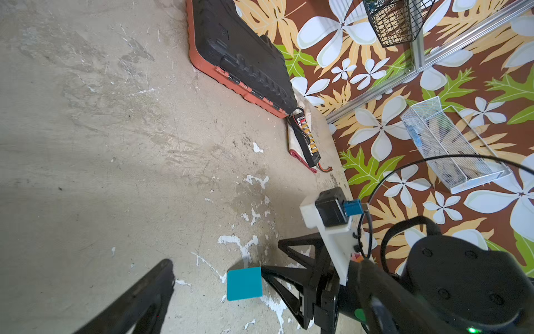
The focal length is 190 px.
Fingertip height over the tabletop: 13.6 cm
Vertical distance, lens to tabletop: 20.8 cm
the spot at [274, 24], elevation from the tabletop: 7.1 cm
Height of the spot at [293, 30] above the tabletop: 10.0 cm
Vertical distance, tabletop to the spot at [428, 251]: 19.6 cm
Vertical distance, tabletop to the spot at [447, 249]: 20.8 cm
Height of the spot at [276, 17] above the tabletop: 8.5 cm
